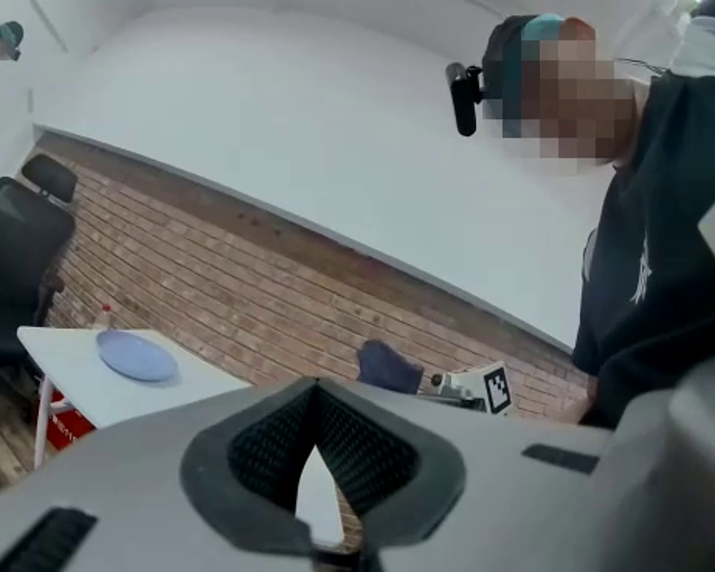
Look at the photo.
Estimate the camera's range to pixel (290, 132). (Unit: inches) Roughly 35.4 inches
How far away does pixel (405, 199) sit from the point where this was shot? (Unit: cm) Roughly 97.2 centimetres
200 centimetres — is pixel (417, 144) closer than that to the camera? Yes
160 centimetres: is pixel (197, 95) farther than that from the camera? No
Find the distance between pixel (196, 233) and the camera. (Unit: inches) Roughly 34.0 inches
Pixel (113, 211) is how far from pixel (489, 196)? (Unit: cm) Roughly 193.8 centimetres
